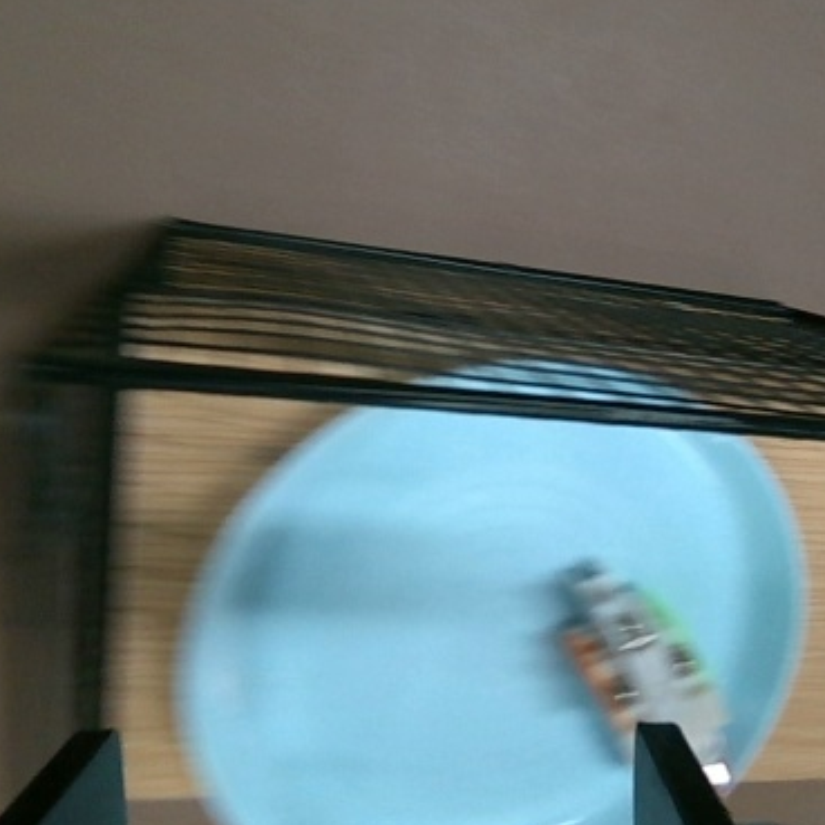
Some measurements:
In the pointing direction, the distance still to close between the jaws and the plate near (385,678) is 10.2 centimetres.
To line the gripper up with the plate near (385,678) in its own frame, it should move 0.6 centimetres left and 2.7 centimetres down.
